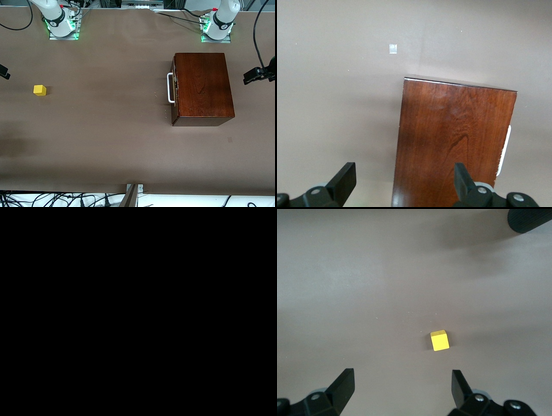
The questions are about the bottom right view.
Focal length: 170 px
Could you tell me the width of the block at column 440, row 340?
About 5.1 centimeters, judging by the image.
